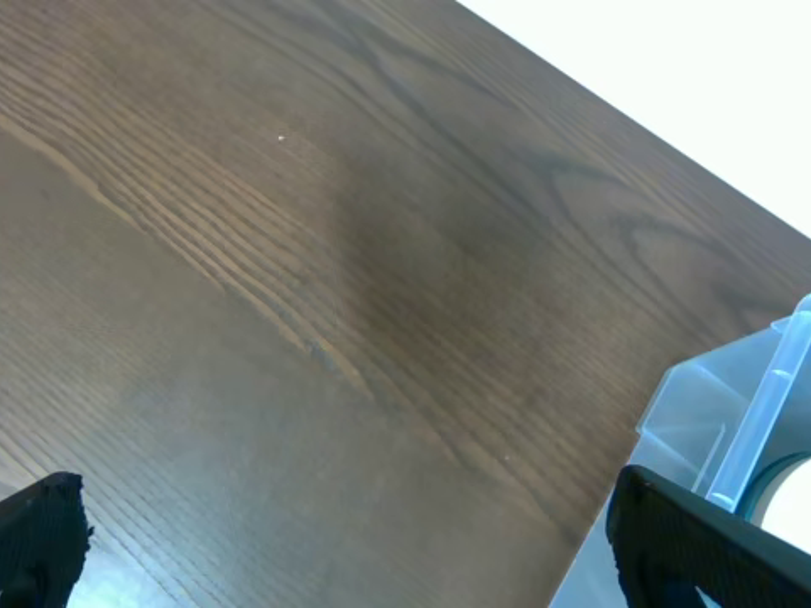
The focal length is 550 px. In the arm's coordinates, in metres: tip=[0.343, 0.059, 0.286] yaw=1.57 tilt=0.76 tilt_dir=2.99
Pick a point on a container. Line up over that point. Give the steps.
Container: at (766, 399)
Going straight down, the gripper lands at: (268, 477)
Gap right in the picture ≈ 0.256 m
Gap up in the picture ≈ 0.043 m
Picture right, in the arm's axes = (cos(yaw), sin(yaw)) = (cos(1.57), sin(1.57)) = (0.001, 1.000)
Picture up, in the arm's axes = (-sin(yaw), cos(yaw)) = (-1.000, 0.001)
Move = gap right · picture right + gap up · picture up = 0.256 · (0.001, 1.000) + 0.043 · (-1.000, 0.001) = (-0.043, 0.256) m
Goal = tip + move = (0.343, 0.059) + (-0.043, 0.256) = (0.300, 0.315) m
Length of the move = √((-0.043)² + 0.256²) = 0.260 m
Lined up before the move (within 0.02 m)? 0.260 ≥ 0.02, so no
